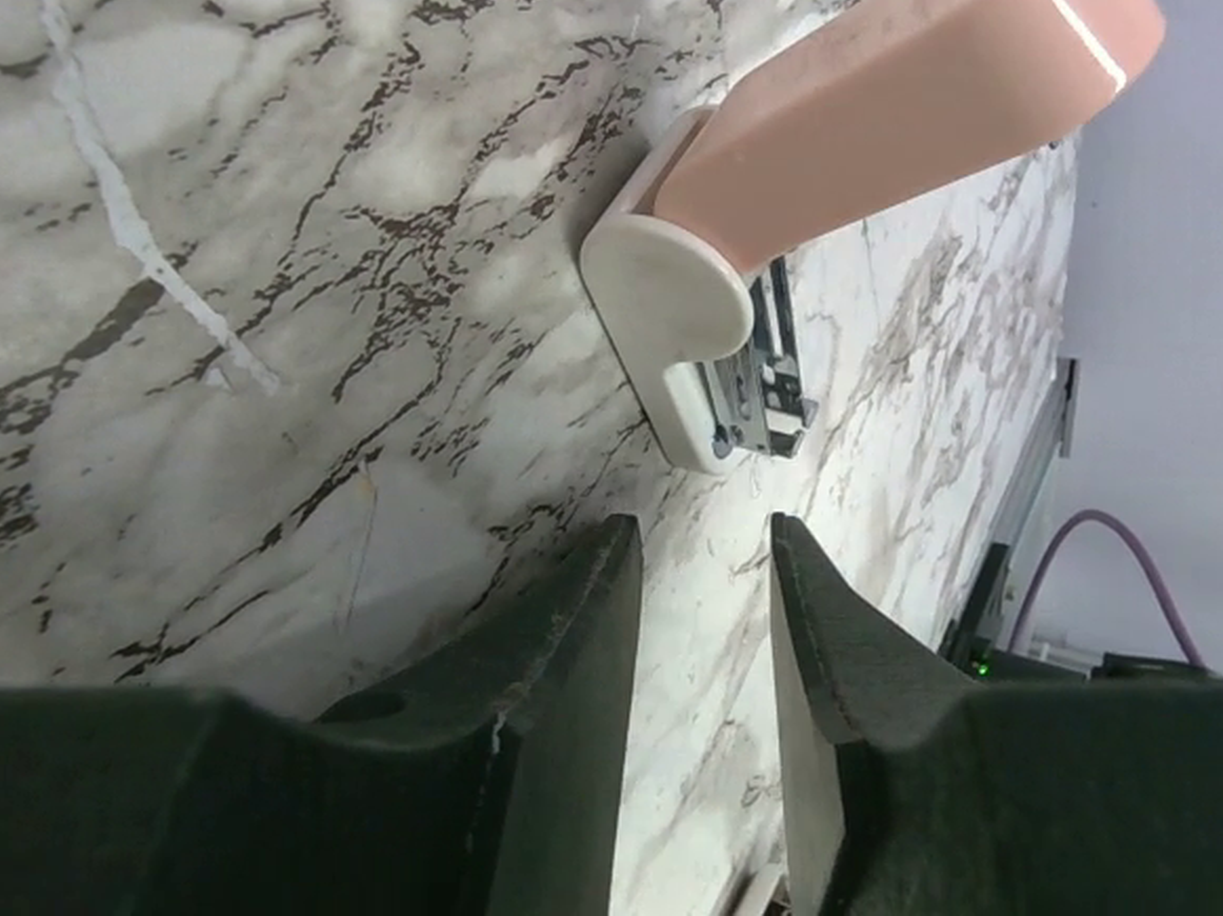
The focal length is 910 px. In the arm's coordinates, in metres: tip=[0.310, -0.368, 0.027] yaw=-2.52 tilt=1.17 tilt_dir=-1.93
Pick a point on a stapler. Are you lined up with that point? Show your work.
Stapler: at (988, 51)
Spot straight below the gripper: (629, 520)
Gap right in the image ~ -0.028 m (measured in the arm's xy plane; from this camera angle, the point appears right of the landing spot)
Gap up in the image ~ 0.071 m
Image right, in the arm's axes = (cos(yaw), sin(yaw)) = (cos(-2.52), sin(-2.52)) = (-0.813, -0.582)
Image up, in the arm's axes = (-sin(yaw), cos(yaw)) = (0.582, -0.813)
Move = gap right * image right + gap up * image up = -0.028 * (-0.813, -0.582) + 0.071 * (0.582, -0.813) = (0.064, -0.041) m
Target = tip + move = (0.310, -0.368) + (0.064, -0.041) = (0.374, -0.409) m
Distance to move = sqrt(0.064**2 + (-0.041)**2) = 0.076 m
Lined up (within 0.02 m)? 0.076 >= 0.02, so no
